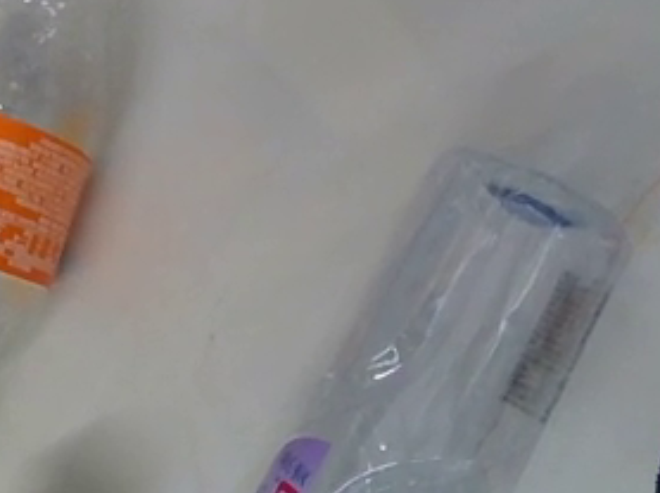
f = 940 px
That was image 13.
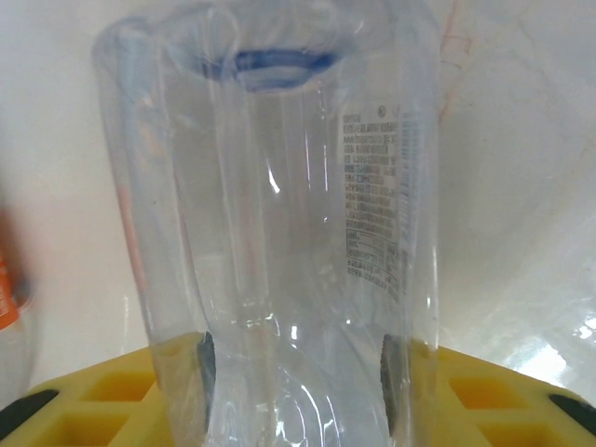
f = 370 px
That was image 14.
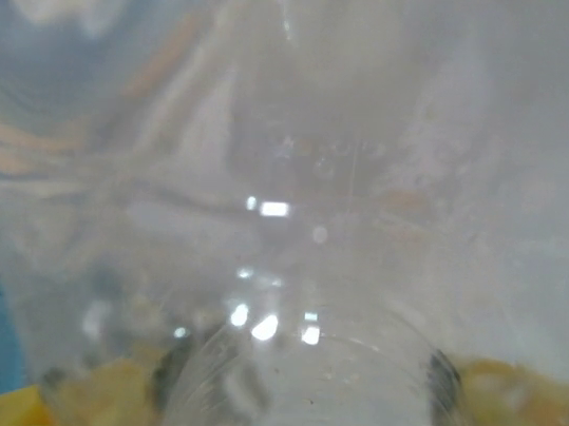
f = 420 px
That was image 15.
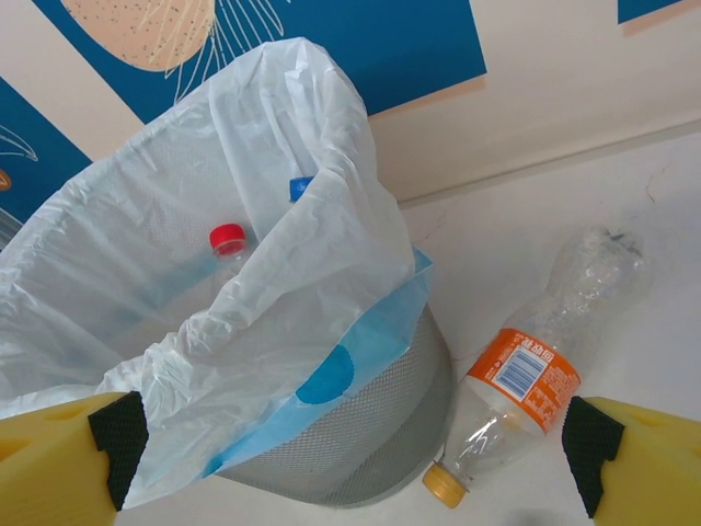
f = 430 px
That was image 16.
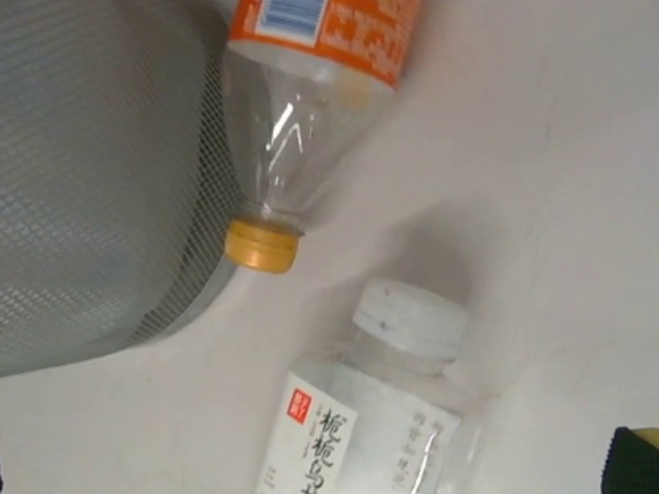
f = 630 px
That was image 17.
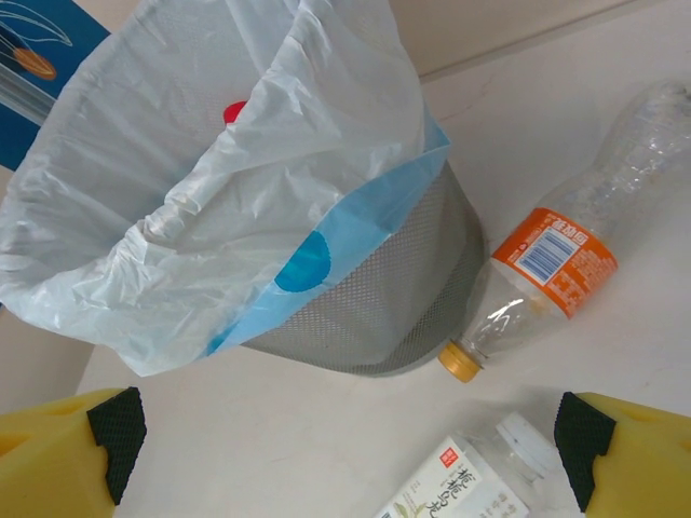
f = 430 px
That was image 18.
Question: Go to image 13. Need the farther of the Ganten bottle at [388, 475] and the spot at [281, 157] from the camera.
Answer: spot at [281, 157]

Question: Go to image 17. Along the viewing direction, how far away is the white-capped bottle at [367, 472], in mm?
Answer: 267

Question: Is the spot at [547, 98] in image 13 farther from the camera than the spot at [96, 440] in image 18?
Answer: yes

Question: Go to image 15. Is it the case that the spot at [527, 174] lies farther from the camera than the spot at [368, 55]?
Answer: no

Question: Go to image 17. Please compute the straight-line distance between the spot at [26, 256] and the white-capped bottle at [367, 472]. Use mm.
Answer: 163

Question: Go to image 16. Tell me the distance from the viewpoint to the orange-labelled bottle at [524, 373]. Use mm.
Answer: 305

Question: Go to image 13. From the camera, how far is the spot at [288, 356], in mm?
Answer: 303

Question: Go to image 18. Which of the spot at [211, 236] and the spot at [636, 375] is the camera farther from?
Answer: spot at [636, 375]

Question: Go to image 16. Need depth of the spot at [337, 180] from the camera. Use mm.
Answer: 178

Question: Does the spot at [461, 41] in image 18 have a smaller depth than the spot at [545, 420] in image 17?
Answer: no

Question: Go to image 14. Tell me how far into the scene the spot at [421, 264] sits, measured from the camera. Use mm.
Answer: 107

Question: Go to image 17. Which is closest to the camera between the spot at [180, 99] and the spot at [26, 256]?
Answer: spot at [26, 256]

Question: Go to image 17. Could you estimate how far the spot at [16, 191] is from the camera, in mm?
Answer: 188

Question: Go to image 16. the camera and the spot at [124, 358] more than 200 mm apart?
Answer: yes

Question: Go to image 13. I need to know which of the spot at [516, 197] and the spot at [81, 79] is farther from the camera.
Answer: spot at [81, 79]

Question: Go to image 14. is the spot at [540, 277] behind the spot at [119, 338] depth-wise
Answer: no

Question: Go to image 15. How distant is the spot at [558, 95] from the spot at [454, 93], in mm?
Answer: 52

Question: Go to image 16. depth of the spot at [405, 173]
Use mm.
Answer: 573

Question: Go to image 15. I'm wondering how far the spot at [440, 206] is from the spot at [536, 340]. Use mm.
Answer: 85

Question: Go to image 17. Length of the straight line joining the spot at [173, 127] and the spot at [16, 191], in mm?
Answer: 84

